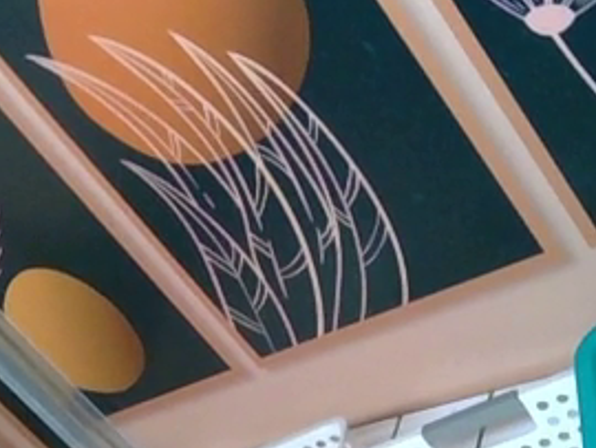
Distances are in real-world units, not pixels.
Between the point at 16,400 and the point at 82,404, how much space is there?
78 mm

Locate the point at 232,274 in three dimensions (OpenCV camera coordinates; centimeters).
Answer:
(-6.2, 4.9, 82.3)

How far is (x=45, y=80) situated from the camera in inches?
29.89

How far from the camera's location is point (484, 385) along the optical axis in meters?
0.803

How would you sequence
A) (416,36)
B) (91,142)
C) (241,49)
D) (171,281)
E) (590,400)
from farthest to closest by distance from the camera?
(171,281)
(91,142)
(241,49)
(416,36)
(590,400)

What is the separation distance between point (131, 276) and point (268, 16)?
0.321m

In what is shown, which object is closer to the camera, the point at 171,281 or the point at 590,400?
the point at 590,400

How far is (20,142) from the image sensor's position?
80.9 centimetres

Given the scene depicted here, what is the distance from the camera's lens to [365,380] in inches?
33.33

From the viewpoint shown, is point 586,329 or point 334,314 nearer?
point 586,329

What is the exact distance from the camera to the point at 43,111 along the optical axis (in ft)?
2.562

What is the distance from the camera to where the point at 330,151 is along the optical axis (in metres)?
0.715

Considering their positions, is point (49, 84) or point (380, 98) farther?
point (49, 84)

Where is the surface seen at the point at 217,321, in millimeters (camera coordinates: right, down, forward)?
(-81, 97, 864)

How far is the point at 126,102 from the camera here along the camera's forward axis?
0.747 m

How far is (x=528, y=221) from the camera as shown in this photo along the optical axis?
0.698m

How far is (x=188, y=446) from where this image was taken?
998 millimetres

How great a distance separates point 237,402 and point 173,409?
0.292 feet

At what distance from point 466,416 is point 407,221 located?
0.170 meters

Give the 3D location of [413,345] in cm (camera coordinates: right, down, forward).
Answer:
(10.5, 11.2, 80.2)

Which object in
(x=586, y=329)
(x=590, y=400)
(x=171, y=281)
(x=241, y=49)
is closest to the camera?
(x=590, y=400)

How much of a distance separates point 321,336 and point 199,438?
246 mm

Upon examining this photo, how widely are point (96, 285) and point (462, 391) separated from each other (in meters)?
0.381
